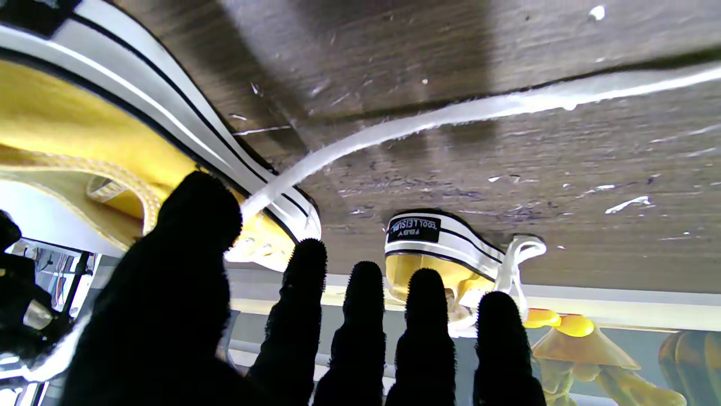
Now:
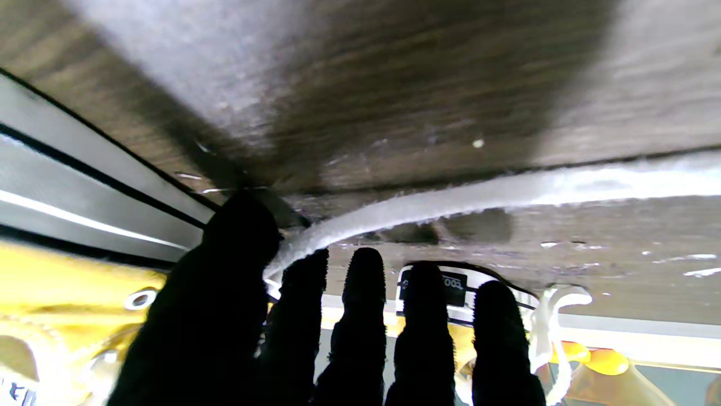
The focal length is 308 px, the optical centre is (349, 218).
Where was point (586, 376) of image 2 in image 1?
[556, 338]
